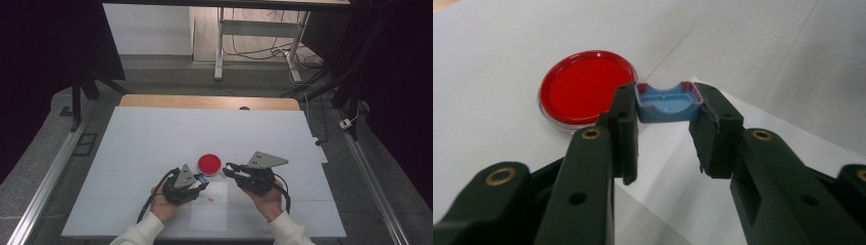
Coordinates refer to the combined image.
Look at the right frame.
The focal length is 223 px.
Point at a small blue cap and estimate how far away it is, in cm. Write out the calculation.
Location: (668, 102)
Edges: (639, 103), (703, 101)
Size in pixels = sqrt((703 - 639)^2 + (103 - 101)^2) = 64 px
Real size: about 2.3 cm
Distance from the camera = focal length * real size / size in pixels = 223 * 2.3 / 64 = 8.0 cm
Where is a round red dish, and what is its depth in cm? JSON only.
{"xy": [585, 91], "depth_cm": 17.4}
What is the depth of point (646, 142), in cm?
16.0
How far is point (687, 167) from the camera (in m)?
0.147
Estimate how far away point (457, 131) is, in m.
0.176
